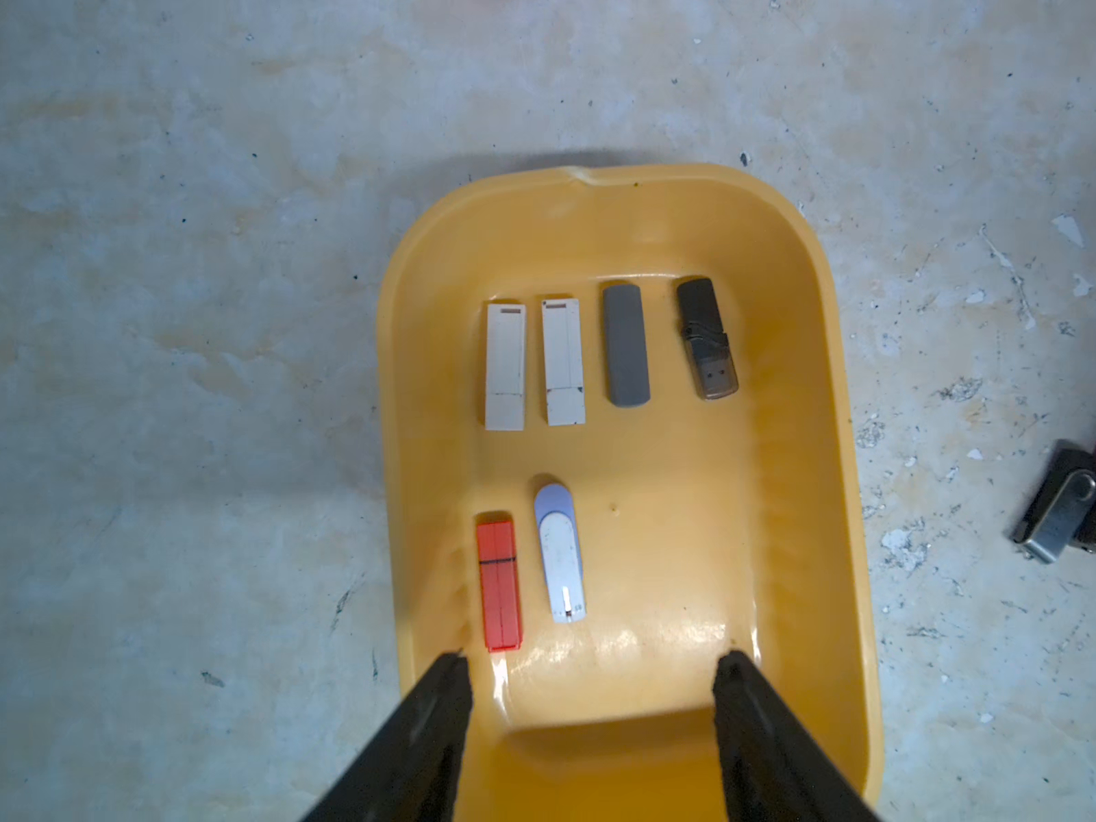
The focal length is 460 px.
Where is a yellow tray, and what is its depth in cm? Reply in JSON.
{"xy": [714, 492], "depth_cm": 22.6}
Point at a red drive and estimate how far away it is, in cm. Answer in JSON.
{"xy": [499, 580], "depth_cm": 21.2}
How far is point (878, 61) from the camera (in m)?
0.25
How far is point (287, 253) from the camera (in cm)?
22.5
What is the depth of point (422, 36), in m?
0.23
